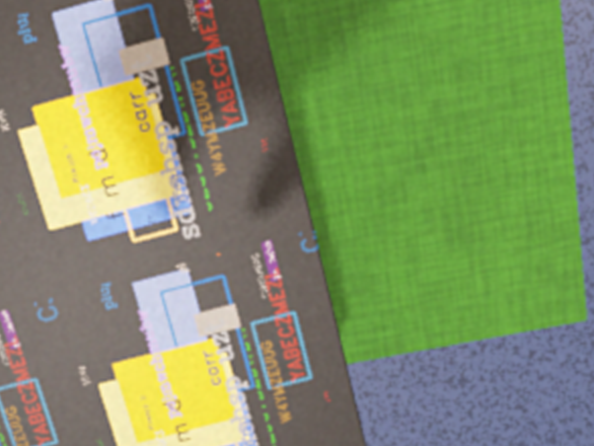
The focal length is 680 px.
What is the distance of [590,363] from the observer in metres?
0.327

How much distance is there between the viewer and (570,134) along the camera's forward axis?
297 millimetres

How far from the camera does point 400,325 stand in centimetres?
30.5

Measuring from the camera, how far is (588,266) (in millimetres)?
315

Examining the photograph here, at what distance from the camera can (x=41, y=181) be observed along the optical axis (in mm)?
194

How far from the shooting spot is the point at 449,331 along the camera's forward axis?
310mm

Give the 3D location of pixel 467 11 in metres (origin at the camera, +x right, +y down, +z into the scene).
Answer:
(0.064, -0.083, 0.275)

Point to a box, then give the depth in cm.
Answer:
(108, 181), 19.8 cm

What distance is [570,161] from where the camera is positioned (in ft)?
0.984

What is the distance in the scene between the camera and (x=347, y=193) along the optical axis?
0.285 meters

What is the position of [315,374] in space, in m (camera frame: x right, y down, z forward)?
(0.004, 0.048, 0.228)
